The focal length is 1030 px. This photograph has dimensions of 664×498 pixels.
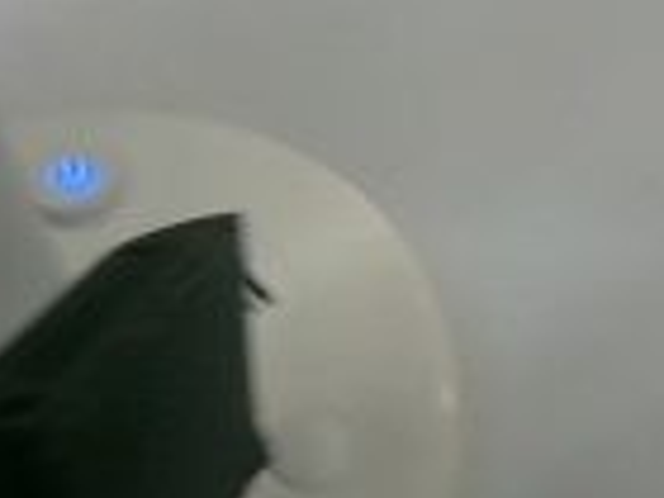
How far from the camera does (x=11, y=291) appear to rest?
116 millimetres

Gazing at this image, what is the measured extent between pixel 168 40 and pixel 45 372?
0.575 ft

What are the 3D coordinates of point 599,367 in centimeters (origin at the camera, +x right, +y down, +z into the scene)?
(4.8, 2.2, 18.1)

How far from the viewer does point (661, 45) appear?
230 millimetres

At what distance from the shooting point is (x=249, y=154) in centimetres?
17.9

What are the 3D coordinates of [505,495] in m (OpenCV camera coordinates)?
(0.029, 0.041, 0.169)

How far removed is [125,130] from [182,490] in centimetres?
10.9

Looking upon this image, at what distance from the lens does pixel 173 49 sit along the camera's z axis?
239mm

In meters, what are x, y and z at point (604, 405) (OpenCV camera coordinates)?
(0.048, 0.028, 0.177)

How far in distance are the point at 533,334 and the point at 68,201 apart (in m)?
0.082

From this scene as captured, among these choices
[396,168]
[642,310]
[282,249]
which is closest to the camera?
[282,249]

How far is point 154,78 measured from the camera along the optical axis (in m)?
0.234

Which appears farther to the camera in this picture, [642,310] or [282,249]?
[642,310]

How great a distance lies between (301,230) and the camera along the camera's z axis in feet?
0.552

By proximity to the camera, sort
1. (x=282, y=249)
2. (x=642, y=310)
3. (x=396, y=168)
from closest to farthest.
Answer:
(x=282, y=249), (x=642, y=310), (x=396, y=168)

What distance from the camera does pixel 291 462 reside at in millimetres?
144

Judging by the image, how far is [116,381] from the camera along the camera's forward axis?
76mm

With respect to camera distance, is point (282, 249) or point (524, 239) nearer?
point (282, 249)

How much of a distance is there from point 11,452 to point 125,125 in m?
0.121

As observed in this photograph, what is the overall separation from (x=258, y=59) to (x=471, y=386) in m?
0.094

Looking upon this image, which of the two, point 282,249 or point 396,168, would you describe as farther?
point 396,168

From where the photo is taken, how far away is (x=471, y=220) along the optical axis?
204 mm

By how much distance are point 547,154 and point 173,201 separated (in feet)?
0.266
